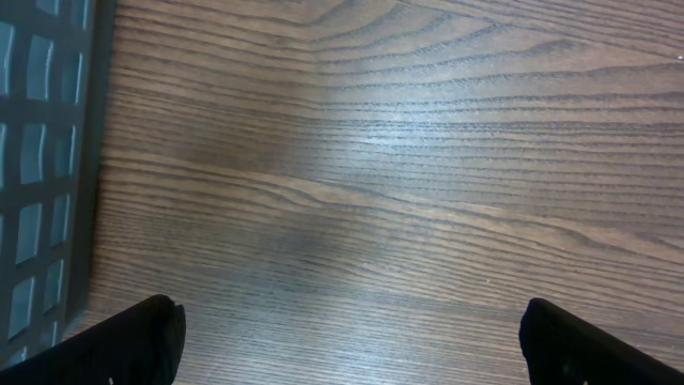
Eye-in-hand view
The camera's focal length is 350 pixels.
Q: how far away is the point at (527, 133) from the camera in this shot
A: approx. 0.237 m
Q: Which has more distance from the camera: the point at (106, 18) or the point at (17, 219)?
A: the point at (106, 18)
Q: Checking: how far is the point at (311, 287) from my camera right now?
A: approx. 0.246 m
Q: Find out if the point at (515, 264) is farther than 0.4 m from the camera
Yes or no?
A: no
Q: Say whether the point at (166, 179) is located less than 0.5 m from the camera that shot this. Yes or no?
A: yes
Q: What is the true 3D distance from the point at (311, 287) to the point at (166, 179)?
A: approx. 0.123 m
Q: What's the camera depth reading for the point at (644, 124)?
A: approx. 0.241 m
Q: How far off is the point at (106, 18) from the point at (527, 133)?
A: approx. 0.276 m
